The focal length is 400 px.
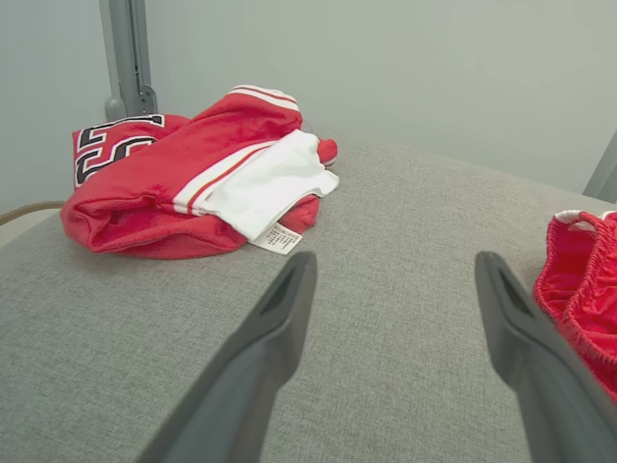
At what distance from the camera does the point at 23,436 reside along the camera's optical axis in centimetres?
20.4

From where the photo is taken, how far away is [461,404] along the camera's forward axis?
0.209 m

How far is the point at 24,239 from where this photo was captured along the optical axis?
32.1cm

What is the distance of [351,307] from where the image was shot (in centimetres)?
25.9

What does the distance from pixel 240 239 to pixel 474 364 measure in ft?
0.593

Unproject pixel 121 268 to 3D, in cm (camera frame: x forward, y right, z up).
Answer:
(28.0, -11.9, -2.4)

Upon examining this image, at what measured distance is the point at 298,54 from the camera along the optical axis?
807 millimetres

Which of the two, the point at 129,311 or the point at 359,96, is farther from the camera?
the point at 359,96

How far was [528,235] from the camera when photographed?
0.342 m

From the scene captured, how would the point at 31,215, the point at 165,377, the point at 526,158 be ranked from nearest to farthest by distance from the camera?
the point at 165,377 → the point at 31,215 → the point at 526,158

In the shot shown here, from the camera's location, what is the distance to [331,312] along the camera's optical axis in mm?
256

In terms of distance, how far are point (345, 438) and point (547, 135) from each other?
0.736 metres

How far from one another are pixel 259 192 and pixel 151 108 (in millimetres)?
769

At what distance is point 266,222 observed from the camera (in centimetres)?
29.5

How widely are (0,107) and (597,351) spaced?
759mm

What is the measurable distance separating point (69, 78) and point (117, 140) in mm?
496

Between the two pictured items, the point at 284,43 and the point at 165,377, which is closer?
the point at 165,377

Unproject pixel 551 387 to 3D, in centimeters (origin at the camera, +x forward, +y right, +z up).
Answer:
(6.0, 4.1, -2.7)

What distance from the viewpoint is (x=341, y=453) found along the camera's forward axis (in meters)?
0.194

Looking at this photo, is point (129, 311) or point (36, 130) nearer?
point (129, 311)

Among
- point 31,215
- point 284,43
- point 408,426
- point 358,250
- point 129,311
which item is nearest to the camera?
point 408,426

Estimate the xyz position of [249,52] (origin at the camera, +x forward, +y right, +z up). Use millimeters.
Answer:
(839, -116, 362)

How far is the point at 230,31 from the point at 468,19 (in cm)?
46.2
